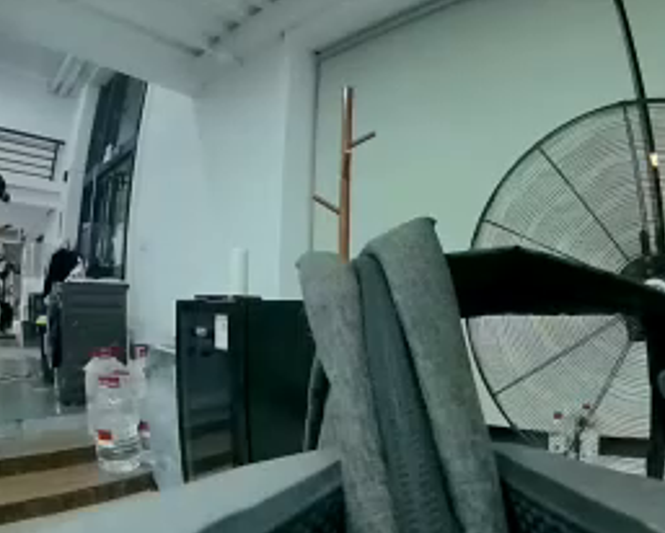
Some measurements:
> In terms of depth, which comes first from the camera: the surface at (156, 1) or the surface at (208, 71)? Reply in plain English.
Of the surface at (156, 1) and the surface at (208, 71), nearest the camera position is the surface at (156, 1).
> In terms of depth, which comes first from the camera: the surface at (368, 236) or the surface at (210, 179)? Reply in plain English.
Of the surface at (368, 236) and the surface at (210, 179), nearest the camera position is the surface at (368, 236).
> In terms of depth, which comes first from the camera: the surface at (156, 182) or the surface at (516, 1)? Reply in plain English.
Of the surface at (156, 182) and the surface at (516, 1), nearest the camera position is the surface at (516, 1).
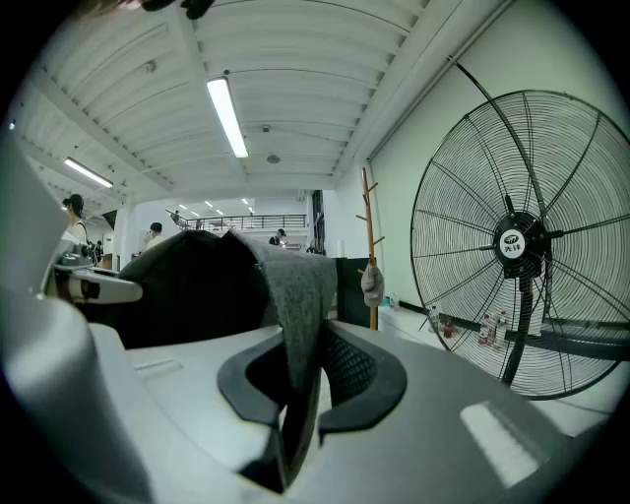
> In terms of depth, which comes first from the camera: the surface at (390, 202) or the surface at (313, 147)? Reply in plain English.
Of the surface at (390, 202) and the surface at (313, 147), nearest the camera position is the surface at (390, 202).
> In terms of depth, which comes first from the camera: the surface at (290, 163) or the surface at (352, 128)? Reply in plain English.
Of the surface at (290, 163) and the surface at (352, 128), nearest the camera position is the surface at (352, 128).
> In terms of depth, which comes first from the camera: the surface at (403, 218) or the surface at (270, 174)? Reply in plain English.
Of the surface at (403, 218) and the surface at (270, 174), nearest the camera position is the surface at (403, 218).
